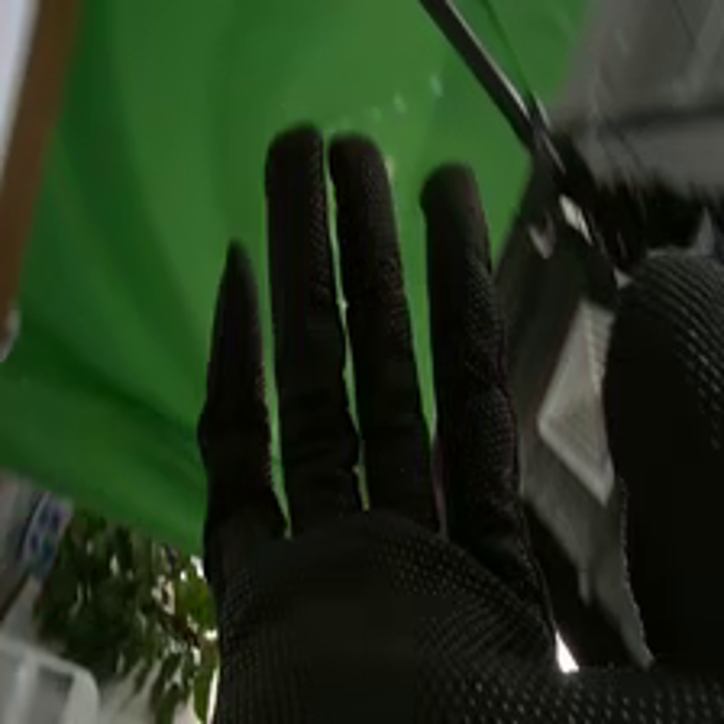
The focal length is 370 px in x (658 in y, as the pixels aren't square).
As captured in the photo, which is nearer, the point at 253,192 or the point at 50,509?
the point at 253,192

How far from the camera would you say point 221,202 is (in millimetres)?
1168

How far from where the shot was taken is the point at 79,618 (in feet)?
7.805

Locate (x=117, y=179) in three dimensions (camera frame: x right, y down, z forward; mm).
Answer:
(-714, -292, 1044)

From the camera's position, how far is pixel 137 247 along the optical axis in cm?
111.6

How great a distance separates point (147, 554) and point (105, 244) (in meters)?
1.813

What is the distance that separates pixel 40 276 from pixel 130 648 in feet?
6.593

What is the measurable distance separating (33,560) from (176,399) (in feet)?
5.099

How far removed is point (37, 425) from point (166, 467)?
0.370 meters

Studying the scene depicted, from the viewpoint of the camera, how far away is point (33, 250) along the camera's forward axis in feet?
3.381

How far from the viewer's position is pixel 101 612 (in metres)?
2.408

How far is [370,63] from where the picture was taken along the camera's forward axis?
1126mm

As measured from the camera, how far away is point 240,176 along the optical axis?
3.808 feet

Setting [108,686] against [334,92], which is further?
[108,686]

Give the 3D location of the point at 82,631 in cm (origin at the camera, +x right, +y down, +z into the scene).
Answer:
(-187.2, 101.4, 239.3)

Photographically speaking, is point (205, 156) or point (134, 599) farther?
point (134, 599)

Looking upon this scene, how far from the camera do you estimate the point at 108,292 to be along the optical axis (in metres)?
1.123

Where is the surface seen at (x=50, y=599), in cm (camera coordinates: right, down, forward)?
(-201.7, 86.4, 231.7)

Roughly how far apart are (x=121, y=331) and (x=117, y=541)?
1666 millimetres

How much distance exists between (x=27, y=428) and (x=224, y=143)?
2.573 feet

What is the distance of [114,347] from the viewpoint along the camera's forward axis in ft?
3.852
